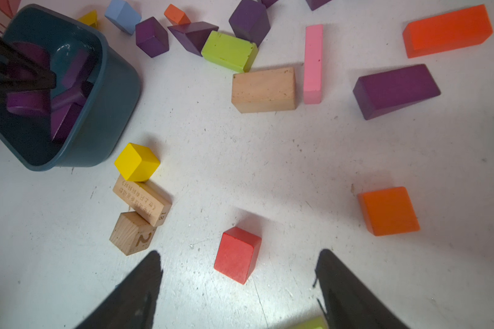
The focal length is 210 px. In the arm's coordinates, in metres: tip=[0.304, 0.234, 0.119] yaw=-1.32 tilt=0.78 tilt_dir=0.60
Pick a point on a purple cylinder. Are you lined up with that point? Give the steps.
Purple cylinder: pixel (26, 103)
Going straight down, the gripper lands at: (276, 231)
Error right in the image ≈ -0.235 m
Error up in the image ≈ 0.115 m
Image right, in the arm's axes = (cos(yaw), sin(yaw)) = (cos(-1.32), sin(-1.32)) = (0.248, -0.969)
Image up, in the arm's axes = (-sin(yaw), cos(yaw)) = (0.969, 0.248)
Move = error right * image right + error up * image up = -0.235 * (0.248, -0.969) + 0.115 * (0.969, 0.248) = (0.053, 0.256) m
Target = tip + move = (0.304, 0.234) + (0.053, 0.256) = (0.357, 0.490) m
Length of the move = sqrt(0.053^2 + 0.256^2) = 0.261 m
Lined up (within 0.02 m)? 0.261 >= 0.02, so no
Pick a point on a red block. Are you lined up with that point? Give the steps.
Red block: pixel (239, 243)
Going straight down, the gripper lands at: (276, 231)
Error right in the image ≈ -0.027 m
Error up in the image ≈ -0.006 m
Image right, in the arm's axes = (cos(yaw), sin(yaw)) = (cos(-1.32), sin(-1.32)) = (0.248, -0.969)
Image up, in the arm's axes = (-sin(yaw), cos(yaw)) = (0.969, 0.248)
Move = error right * image right + error up * image up = -0.027 * (0.248, -0.969) + (-0.006) * (0.969, 0.248) = (-0.013, 0.025) m
Target = tip + move = (0.304, 0.234) + (-0.013, 0.025) = (0.291, 0.259) m
Length of the move = sqrt((-0.013)^2 + 0.025^2) = 0.028 m
Lined up (within 0.02 m)? 0.028 >= 0.02, so no
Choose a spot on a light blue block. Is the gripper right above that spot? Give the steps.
Light blue block: pixel (122, 15)
Going straight down, the gripper lands at: (276, 231)
Error right in the image ≈ -0.204 m
Error up in the image ≈ 0.267 m
Image right, in the arm's axes = (cos(yaw), sin(yaw)) = (cos(-1.32), sin(-1.32)) = (0.248, -0.969)
Image up, in the arm's axes = (-sin(yaw), cos(yaw)) = (0.969, 0.248)
Move = error right * image right + error up * image up = -0.204 * (0.248, -0.969) + 0.267 * (0.969, 0.248) = (0.208, 0.264) m
Target = tip + move = (0.304, 0.234) + (0.208, 0.264) = (0.512, 0.498) m
Length of the move = sqrt(0.208^2 + 0.264^2) = 0.336 m
Lined up (within 0.02 m)? 0.336 >= 0.02, so no
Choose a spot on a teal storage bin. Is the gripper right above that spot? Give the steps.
Teal storage bin: pixel (40, 26)
Going straight down, the gripper lands at: (276, 231)
Error right in the image ≈ -0.348 m
Error up in the image ≈ 0.271 m
Image right, in the arm's axes = (cos(yaw), sin(yaw)) = (cos(-1.32), sin(-1.32)) = (0.248, -0.969)
Image up, in the arm's axes = (-sin(yaw), cos(yaw)) = (0.969, 0.248)
Move = error right * image right + error up * image up = -0.348 * (0.248, -0.969) + 0.271 * (0.969, 0.248) = (0.176, 0.404) m
Target = tip + move = (0.304, 0.234) + (0.176, 0.404) = (0.480, 0.638) m
Length of the move = sqrt(0.176^2 + 0.404^2) = 0.441 m
Lined up (within 0.02 m)? 0.441 >= 0.02, so no
